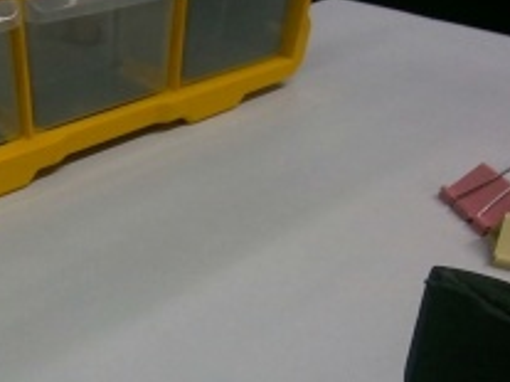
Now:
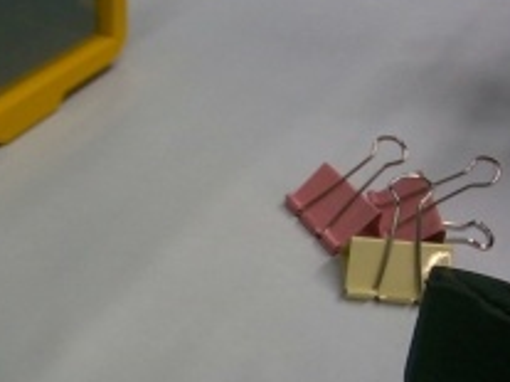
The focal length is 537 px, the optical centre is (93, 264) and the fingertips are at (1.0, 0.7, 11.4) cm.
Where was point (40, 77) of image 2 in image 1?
[231, 76]
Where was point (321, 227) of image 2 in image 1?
[474, 213]
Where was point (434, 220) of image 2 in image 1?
out of view
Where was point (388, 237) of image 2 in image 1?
out of view
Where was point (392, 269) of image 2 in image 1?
out of view
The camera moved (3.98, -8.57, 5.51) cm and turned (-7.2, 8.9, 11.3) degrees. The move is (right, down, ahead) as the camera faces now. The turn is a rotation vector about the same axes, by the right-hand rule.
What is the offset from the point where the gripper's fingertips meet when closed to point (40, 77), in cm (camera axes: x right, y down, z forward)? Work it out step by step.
In image 1: (231, 76)
Lens distortion: small
Without the rotation = (231, 76) rotated by (7.2, -8.9, -11.3) degrees = (103, -15)
Disparity in y = -15 - 77 = -92 px
Pixels from centre = -15 - 264 = -279 px
Depth = (focal length · move down - pixels from centre · move ahead) / disparity = (537 · (-8.57) - (-279) · 5.51) / (-92) = (-4602.09 - (-1537.29)) / (-92) = -3064.8 / (-92) = 33.3 cm
Right of the camera = (x - centre x) · depth / focal length = (40 - 93) · 33.3 / 537 = -3.3 cm
Down from the camera = (y - centre y) · depth / focal length = (77 - 264) · 33.3 / 537 = -11.6 cm
Offset = (right, down, depth) - fingertips = (-3.3, -11.6, 33.3) - (1.0, 0.7, 11.4) = (-4.3, -12.3, 21.9) cm
Would closing now pinch that exact spot? no
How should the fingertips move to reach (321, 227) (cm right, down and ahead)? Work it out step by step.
In image 1: (474, 213)
Lens distortion: small
Without the rotation = (474, 213) rotated by (7.2, -8.9, -11.3) degrees = (347, 90)
Disparity in y = 90 - 227 = -137 px
Pixels from centre = 90 - 264 = -174 px
Depth = (focal length · move down - pixels from centre · move ahead) / disparity = (537 · (-8.57) - (-174) · 5.51) / (-137) = (-4602.09 - (-958.74)) / (-137) = -3643.35 / (-137) = 26.6 cm
Right of the camera = (x - centre x) · depth / focal length = (321 - 93) · 26.6 / 537 = 11.3 cm
Down from the camera = (y - centre y) · depth / focal length = (227 - 264) · 26.6 / 537 = -1.8 cm
Offset = (right, down, depth) - fingertips = (11.3, -1.8, 26.6) - (1.0, 0.7, 11.4) = (10.3, -2.5, 15.2) cm
Would closing now pinch that exact spot? no
